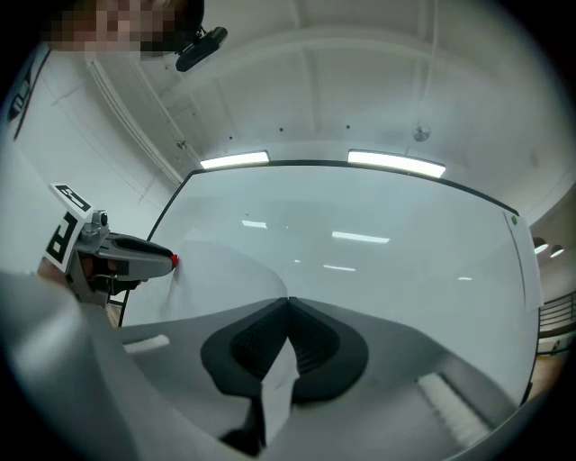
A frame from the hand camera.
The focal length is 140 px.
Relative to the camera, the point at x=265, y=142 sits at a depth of 86.6 in.
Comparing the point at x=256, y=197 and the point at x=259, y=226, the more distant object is the point at x=256, y=197.
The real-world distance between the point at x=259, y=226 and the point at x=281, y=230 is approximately 1.6 in.
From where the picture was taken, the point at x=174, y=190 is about 94.6 in away.
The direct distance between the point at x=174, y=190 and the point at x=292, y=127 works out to 107.7 in.
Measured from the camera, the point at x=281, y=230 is 8.6 in away.
